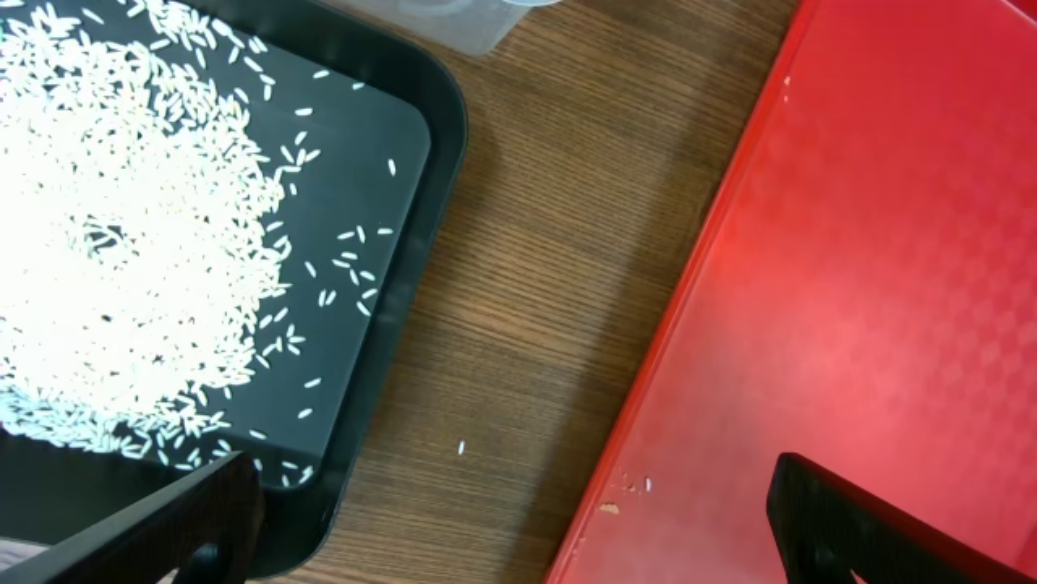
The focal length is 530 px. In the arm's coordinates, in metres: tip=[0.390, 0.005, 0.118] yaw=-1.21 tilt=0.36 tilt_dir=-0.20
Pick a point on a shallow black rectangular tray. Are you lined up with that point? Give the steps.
Shallow black rectangular tray: at (67, 487)
Where the gripper would land: (458, 328)
Offset right in the image ~ -0.142 m
Offset up in the image ~ -0.050 m
Image right, in the arm's axes = (cos(yaw), sin(yaw)) = (cos(-1.21), sin(-1.21)) = (0.353, -0.936)
Image up, in the arm's axes = (-sin(yaw), cos(yaw)) = (0.936, 0.353)
Move = offset right * image right + offset up * image up = -0.142 * (0.353, -0.936) + (-0.050) * (0.936, 0.353) = (-0.097, 0.115) m
Target = tip + move = (0.390, 0.005) + (-0.097, 0.115) = (0.293, 0.120) m
Length of the move = sqrt((-0.097)**2 + 0.115**2) = 0.150 m
Lined up (within 0.02 m)? 0.150 >= 0.02, so no
